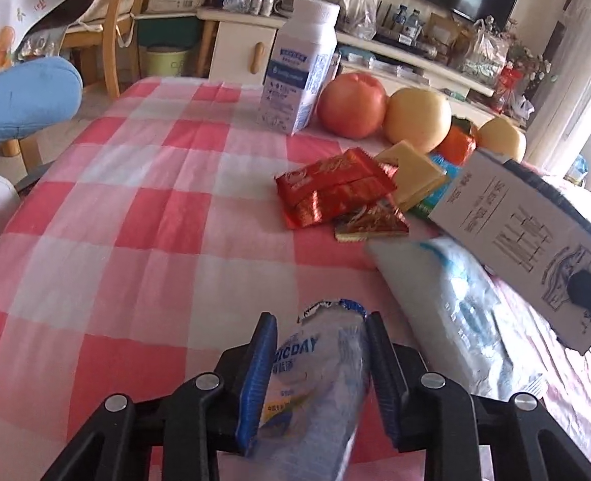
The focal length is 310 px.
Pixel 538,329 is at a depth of 0.183 m.
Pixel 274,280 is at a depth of 0.172 m.
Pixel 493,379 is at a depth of 0.129 m.
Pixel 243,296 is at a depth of 0.160 m.
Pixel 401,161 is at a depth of 0.247 m.
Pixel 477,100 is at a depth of 1.330 m.
